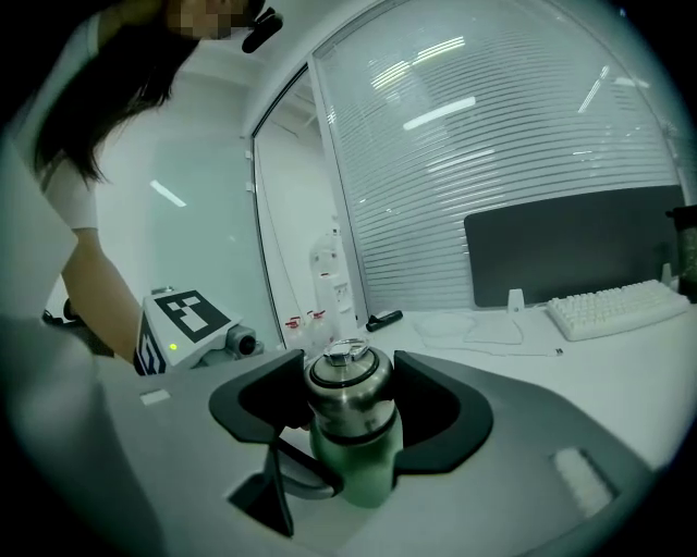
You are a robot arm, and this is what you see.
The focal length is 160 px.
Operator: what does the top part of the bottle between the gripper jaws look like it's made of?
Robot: shiny metal, maybe steel
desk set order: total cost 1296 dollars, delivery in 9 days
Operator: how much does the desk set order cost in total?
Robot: the desk set order costs 1296 dollars in total.
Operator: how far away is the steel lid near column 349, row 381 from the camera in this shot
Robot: 8.4cm.
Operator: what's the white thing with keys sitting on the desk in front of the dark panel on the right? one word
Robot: keyboard
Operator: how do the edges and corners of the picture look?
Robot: dark and curved, like a fisheye lens
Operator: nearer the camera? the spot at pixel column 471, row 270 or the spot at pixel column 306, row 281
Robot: The spot at pixel column 471, row 270.
